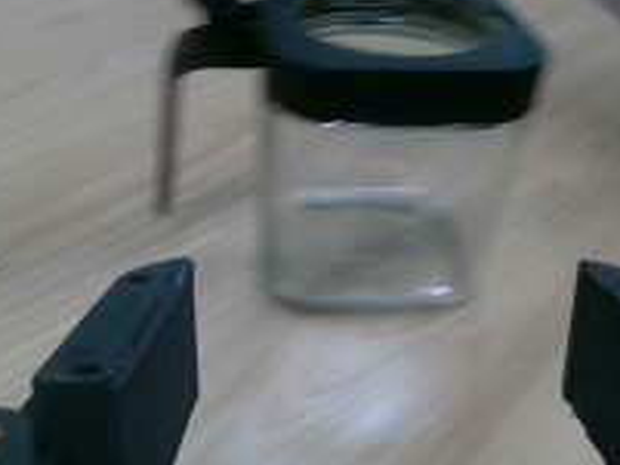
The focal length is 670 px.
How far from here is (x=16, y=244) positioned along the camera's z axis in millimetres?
230

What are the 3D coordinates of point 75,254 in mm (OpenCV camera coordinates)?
(-79, 8, 228)

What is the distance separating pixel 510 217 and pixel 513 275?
3.6 cm

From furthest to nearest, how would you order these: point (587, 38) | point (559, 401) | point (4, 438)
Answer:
point (587, 38) > point (559, 401) > point (4, 438)

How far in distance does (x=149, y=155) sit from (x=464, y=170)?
0.148 metres

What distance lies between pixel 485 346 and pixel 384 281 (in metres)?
0.037

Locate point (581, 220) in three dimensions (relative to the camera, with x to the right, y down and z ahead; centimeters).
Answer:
(10.5, -0.5, 25.8)

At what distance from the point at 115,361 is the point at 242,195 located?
0.192 meters

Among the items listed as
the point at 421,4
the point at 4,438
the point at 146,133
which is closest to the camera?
the point at 4,438

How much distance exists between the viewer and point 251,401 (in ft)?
0.592

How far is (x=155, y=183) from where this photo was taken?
0.264 m

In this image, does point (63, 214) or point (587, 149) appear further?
point (587, 149)

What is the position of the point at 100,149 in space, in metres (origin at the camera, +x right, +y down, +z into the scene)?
(-0.088, -0.034, 0.284)

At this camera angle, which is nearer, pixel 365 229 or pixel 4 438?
pixel 4 438

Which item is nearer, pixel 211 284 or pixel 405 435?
pixel 405 435

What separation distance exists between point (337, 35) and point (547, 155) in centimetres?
13.8

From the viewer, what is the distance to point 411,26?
0.205m

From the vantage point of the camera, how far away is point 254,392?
0.601ft

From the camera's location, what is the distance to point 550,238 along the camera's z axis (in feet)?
0.811

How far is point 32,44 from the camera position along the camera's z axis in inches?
14.48

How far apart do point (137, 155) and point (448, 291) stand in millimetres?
145

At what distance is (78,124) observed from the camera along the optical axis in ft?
0.980

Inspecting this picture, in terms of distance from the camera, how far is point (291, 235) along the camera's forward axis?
19.6 centimetres
